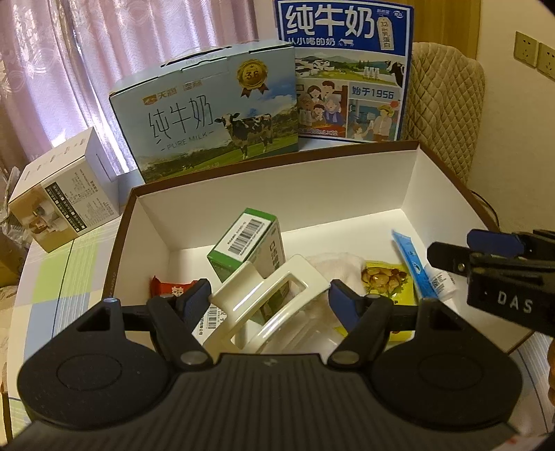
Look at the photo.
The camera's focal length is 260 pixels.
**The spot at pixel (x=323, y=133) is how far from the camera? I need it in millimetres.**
478 mm

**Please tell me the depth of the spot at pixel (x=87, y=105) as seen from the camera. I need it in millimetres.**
953 mm

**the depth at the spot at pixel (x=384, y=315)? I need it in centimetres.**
8.4 cm

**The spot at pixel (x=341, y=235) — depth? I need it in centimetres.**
32.8 cm

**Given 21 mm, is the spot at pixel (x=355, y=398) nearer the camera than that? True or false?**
False

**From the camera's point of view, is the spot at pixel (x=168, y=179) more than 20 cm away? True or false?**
True

